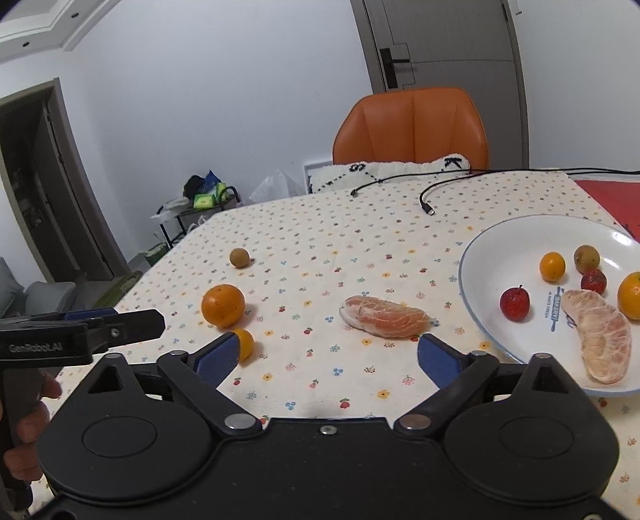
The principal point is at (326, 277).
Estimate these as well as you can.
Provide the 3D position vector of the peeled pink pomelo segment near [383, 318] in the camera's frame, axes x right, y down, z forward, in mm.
(40, 40, 216)

